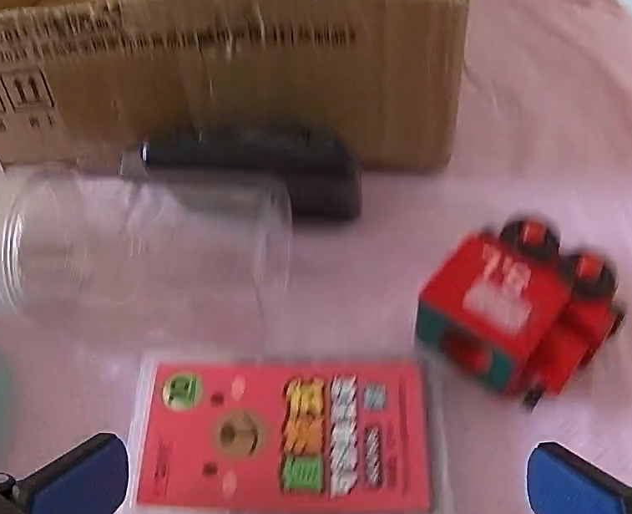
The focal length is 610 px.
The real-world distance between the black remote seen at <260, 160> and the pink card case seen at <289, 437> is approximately 80 mm.
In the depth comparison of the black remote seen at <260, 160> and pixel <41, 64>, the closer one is the black remote seen at <260, 160>.
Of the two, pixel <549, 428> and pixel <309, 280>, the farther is pixel <309, 280>.
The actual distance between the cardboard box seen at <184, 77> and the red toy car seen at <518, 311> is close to 140 mm.
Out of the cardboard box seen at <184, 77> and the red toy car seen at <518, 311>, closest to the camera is the red toy car.
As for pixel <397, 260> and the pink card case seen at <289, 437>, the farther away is pixel <397, 260>.
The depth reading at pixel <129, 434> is 176 mm.
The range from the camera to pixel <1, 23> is 199 mm.
